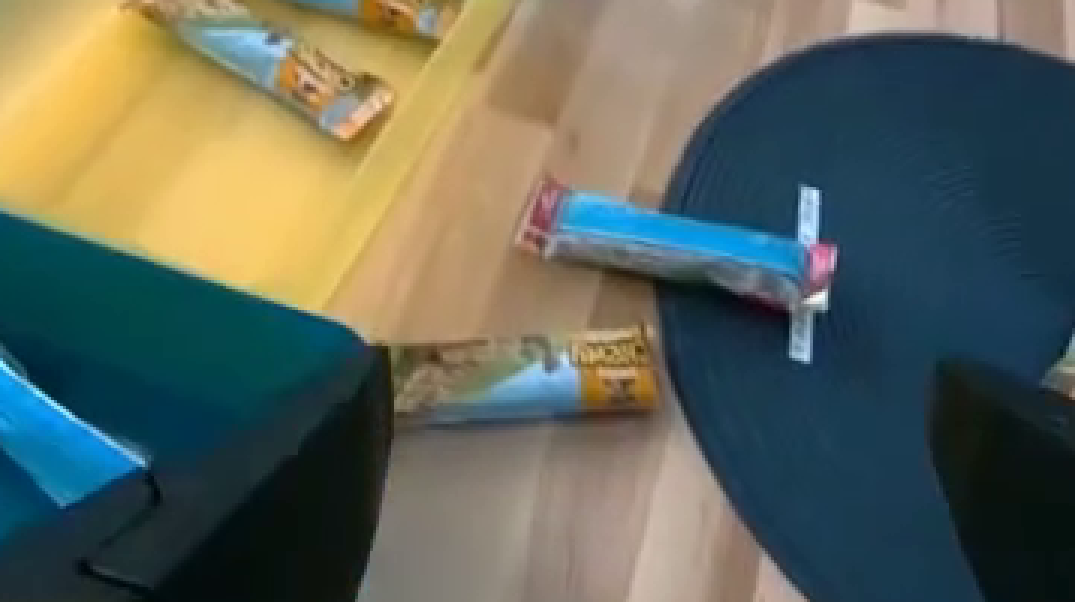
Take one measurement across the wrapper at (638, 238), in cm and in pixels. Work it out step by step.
Actual size: about 13.4 cm
Endpoints: (526, 212), (828, 284)
Size in pixels = sqrt((828 - 526)^2 + (284 - 212)^2) = 310 px
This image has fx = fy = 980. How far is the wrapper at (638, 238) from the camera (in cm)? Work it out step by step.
Depth = focal length * actual size / size in pixels = 980 * 13.4 / 310 = 42.4 cm
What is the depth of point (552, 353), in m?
0.380
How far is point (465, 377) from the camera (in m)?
0.368
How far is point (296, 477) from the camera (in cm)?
7.8
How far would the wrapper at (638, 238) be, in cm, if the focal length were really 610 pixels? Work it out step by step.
Depth = focal length * actual size / size in pixels = 610 * 13.4 / 310 = 26.4 cm
